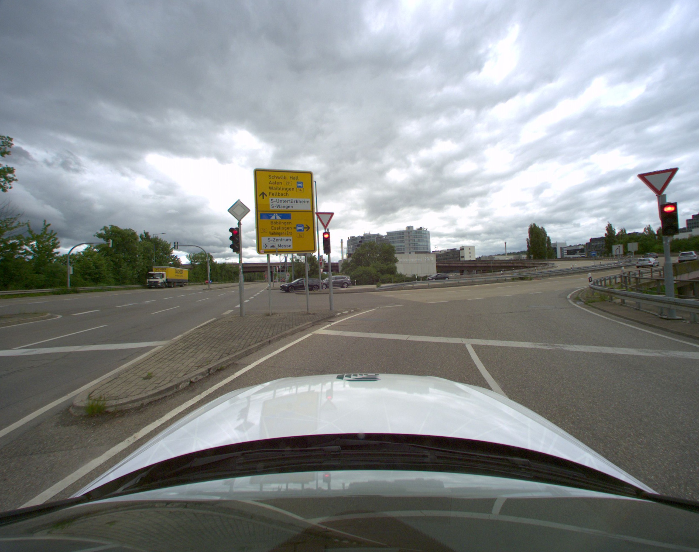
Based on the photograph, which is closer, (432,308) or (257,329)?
(257,329)

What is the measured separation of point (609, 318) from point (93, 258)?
174 feet

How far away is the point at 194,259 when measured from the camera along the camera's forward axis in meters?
78.2

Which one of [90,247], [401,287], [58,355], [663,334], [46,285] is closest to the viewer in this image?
[58,355]

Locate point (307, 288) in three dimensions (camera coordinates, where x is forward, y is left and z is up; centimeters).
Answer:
(2797, 498, -152)

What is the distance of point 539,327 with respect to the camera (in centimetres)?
722

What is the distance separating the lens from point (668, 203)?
7.31 meters

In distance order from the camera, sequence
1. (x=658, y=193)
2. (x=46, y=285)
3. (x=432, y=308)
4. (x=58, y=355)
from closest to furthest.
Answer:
(x=58, y=355) → (x=658, y=193) → (x=432, y=308) → (x=46, y=285)

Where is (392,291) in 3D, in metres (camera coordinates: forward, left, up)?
(23.72, -3.45, -1.55)

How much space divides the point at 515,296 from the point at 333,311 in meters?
12.4

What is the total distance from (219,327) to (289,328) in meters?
2.05

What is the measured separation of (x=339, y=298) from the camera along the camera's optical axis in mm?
18521

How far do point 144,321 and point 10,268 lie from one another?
1144 inches

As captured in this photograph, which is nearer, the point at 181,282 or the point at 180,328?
the point at 180,328

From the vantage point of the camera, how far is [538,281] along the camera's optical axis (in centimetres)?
2852

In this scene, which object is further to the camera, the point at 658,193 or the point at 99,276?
the point at 99,276

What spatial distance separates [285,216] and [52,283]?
37.5 meters

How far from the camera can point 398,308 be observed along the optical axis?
39.4 feet

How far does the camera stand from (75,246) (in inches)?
1260

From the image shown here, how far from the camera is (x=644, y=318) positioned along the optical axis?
760 cm

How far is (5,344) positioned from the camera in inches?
248

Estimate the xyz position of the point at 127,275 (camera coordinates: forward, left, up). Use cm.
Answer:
(4278, 3718, -21)

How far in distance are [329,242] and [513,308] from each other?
8.22m
